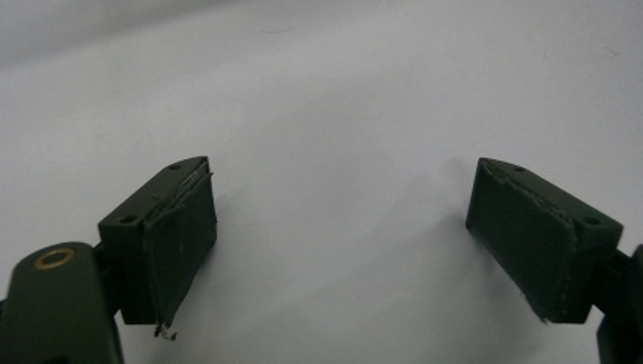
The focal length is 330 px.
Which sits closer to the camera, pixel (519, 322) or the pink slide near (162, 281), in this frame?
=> can't see any pink slide
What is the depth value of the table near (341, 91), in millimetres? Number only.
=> 130
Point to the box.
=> no box in this image
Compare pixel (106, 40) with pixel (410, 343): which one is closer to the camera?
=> pixel (410, 343)
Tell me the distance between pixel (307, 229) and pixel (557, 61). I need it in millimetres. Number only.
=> 129
